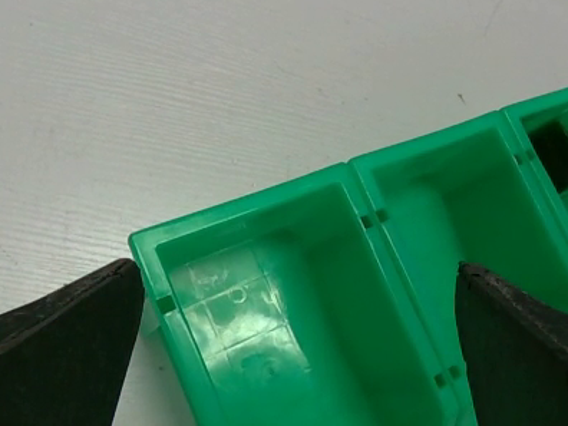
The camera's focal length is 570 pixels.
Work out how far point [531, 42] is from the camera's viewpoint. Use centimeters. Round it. 50 cm, roughly.
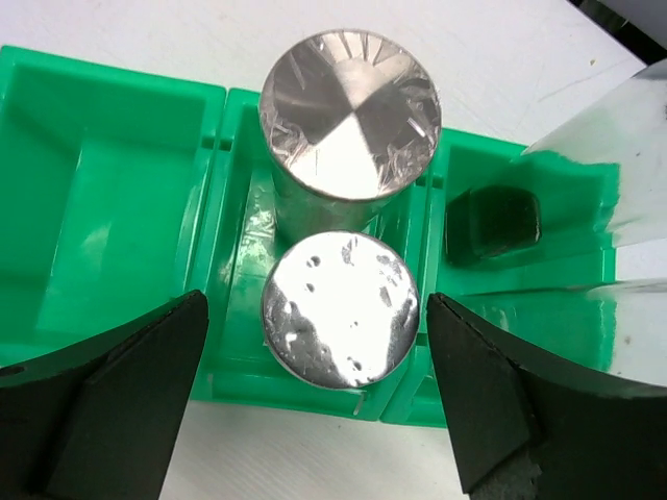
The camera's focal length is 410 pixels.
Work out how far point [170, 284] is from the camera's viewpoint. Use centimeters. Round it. 21 cm, roughly.
